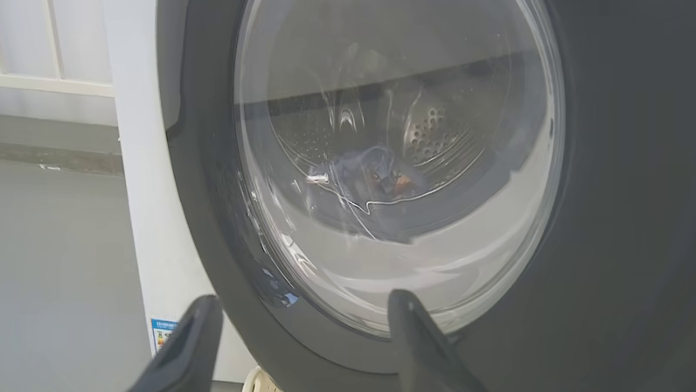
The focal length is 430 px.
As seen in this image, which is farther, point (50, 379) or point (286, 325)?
point (50, 379)

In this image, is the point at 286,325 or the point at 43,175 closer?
the point at 286,325

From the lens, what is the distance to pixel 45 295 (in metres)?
0.739

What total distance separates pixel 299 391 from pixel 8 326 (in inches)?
24.02

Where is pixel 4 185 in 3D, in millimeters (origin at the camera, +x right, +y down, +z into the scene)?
(-923, -32, 1076)

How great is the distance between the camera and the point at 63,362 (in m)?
0.612

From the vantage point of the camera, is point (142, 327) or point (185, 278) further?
point (142, 327)

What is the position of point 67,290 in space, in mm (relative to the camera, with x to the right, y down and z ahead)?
(-531, 178, 760)

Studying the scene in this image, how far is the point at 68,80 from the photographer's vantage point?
3.548 feet

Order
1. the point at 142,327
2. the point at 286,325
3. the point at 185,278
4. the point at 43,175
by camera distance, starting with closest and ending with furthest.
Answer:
1. the point at 286,325
2. the point at 185,278
3. the point at 142,327
4. the point at 43,175

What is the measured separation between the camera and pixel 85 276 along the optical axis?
0.798 meters

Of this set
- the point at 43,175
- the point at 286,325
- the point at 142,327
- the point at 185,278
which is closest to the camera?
the point at 286,325

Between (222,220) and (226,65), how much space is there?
15.4 cm

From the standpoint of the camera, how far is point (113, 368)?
0.618 metres

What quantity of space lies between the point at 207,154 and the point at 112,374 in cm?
42.3

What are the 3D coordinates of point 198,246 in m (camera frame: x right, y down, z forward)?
(-0.166, 0.056, 0.461)

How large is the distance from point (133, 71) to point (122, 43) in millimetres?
28

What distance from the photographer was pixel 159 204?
0.484m

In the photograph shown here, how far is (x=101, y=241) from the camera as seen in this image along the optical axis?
0.915 meters

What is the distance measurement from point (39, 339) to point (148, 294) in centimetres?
28.8

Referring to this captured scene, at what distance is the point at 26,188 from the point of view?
1075 millimetres

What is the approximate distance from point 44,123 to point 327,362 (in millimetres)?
1239

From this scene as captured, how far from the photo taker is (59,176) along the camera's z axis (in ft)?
3.809
